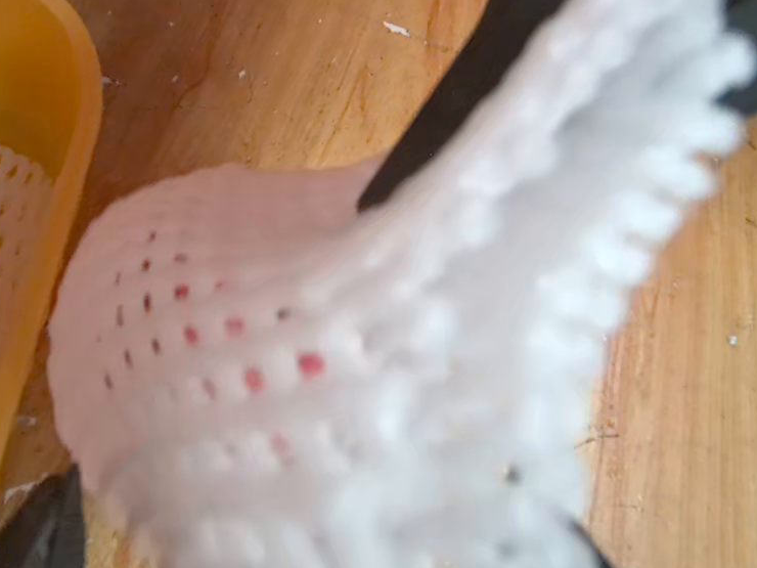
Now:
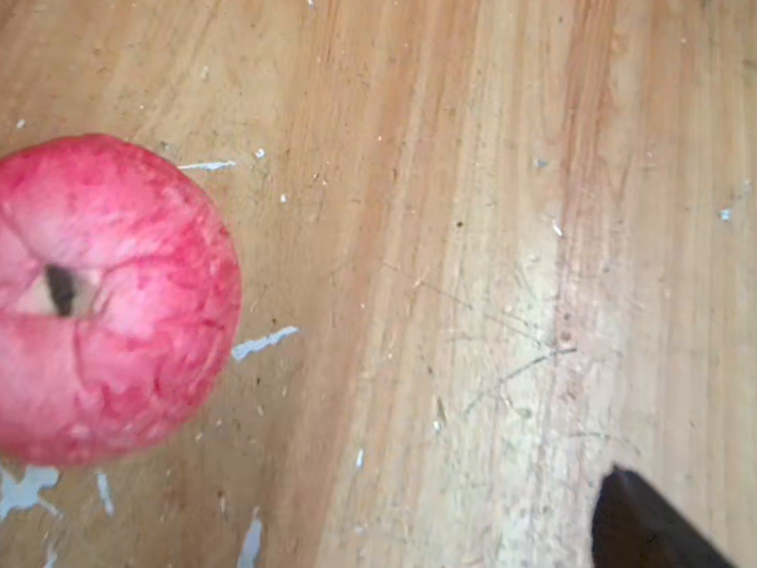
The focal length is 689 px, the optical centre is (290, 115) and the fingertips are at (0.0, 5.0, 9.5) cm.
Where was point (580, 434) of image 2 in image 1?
[621, 505]
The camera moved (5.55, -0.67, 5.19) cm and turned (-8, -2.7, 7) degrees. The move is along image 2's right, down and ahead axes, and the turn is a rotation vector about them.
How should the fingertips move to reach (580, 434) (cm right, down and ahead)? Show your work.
In image 1: (621, 505)
Lens distortion: small
Corrected for the turn = (621, 505) rotated by (8, 2.7, -7) degrees = (678, 352)
Shift in x = 678 − 580 = 98 px
Pixels from centre = 678 − 290 = 388 px
Depth = (focal length × move right − pixels from centre × move ahead) ÷ shift = (689 × 5.55 − 388 × 5.19) ÷ 98 = (3823.95 − 2013.72) ÷ 98 = 1810.23 ÷ 98 = 18.5 cm
Right of the camera ≈ 7.8 cm
Down from the camera ≈ 8.0 cm
Offset = (right, down, depth) − fingertips = (7.8, 8.0, 18.5) − (0.0, 5.0, 9.5) = (7.8, 3.0, 9.0) cm
Between the fingers? no
